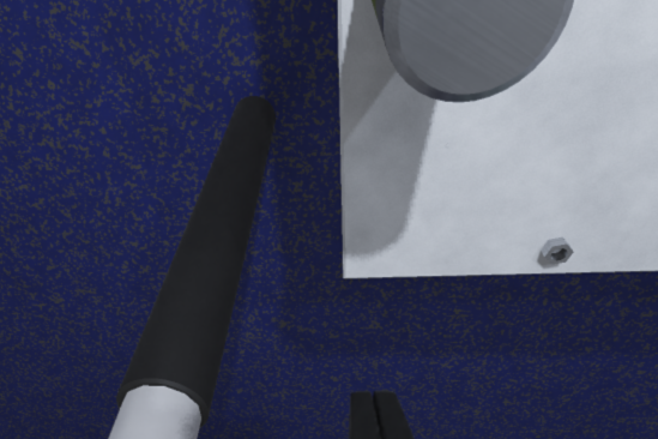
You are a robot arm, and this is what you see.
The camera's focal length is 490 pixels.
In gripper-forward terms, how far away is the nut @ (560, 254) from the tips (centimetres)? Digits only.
22.1
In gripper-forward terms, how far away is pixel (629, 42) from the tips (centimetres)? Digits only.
21.3
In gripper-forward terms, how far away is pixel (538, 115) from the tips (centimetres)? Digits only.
22.0
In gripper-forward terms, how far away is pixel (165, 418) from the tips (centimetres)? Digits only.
21.2
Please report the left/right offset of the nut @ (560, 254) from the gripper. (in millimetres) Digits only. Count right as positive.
177
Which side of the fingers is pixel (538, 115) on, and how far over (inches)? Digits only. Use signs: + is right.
5.2
